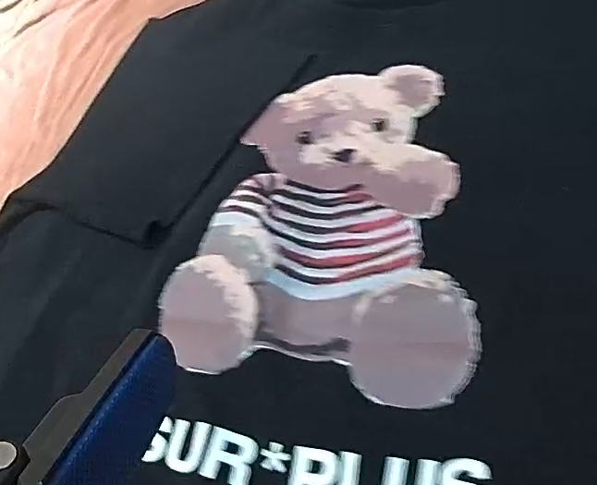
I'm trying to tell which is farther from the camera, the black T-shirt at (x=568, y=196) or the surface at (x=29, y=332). The surface at (x=29, y=332).
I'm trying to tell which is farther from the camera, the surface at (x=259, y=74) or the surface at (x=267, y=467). The surface at (x=259, y=74).
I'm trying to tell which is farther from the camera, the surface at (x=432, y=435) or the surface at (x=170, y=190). The surface at (x=170, y=190).
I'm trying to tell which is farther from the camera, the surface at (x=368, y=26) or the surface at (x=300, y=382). The surface at (x=368, y=26).
